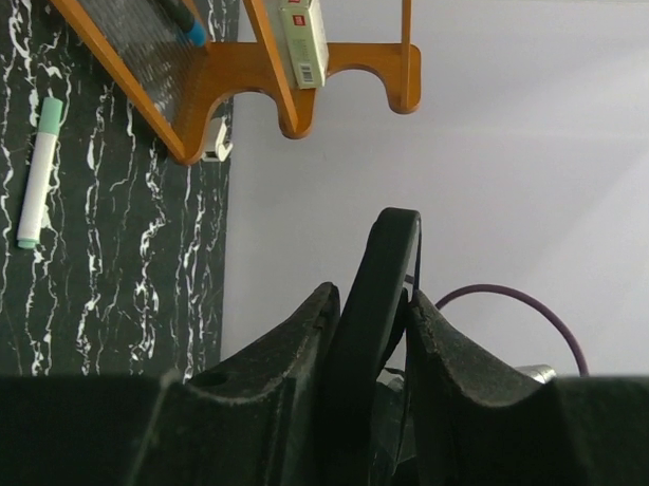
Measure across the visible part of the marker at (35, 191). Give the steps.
True size: about 12.2 cm
Edge pixels: (25, 249), (54, 98)
Size in pixels = sqrt((54 - 25)^2 + (249 - 98)^2) = 154 px
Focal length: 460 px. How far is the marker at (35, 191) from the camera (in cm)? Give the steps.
Depth = focal length * true size / size in pixels = 460 * 12.2 / 154 = 36.4 cm
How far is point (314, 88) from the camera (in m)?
0.581
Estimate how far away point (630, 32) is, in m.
0.777
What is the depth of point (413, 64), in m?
0.583
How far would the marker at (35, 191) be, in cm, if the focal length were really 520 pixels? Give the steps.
Depth = focal length * true size / size in pixels = 520 * 12.2 / 154 = 41.2 cm
